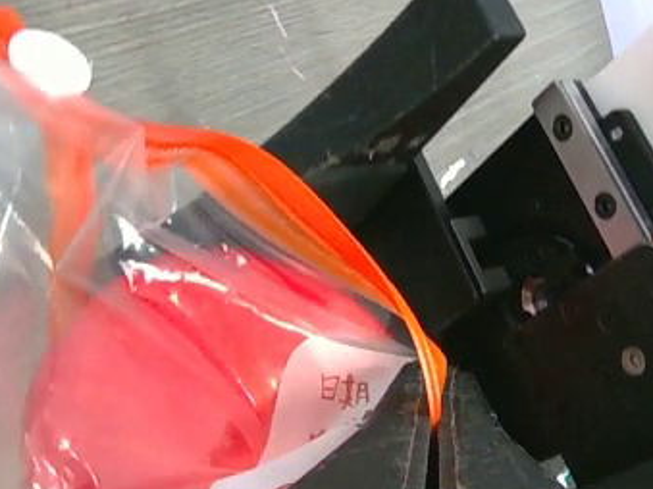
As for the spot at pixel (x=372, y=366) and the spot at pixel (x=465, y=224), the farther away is the spot at pixel (x=465, y=224).
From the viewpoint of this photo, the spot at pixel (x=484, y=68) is 0.158 m away.
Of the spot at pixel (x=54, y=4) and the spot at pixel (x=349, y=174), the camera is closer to the spot at pixel (x=349, y=174).
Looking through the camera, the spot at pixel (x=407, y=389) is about 0.125 m away.
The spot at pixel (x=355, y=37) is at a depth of 0.430 m.
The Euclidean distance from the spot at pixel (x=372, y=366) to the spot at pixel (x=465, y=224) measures 0.071 m.
